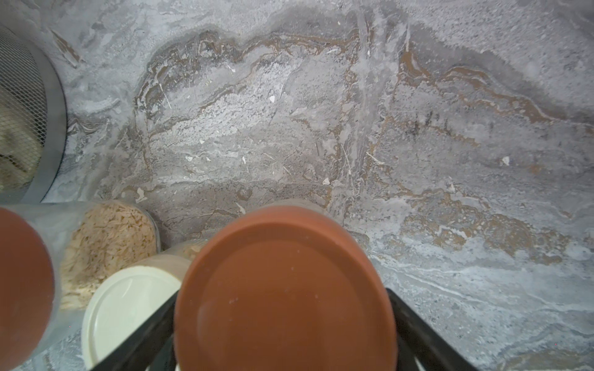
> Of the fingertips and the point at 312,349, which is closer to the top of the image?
the fingertips
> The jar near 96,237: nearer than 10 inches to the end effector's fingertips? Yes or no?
yes
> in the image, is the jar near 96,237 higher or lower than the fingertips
higher
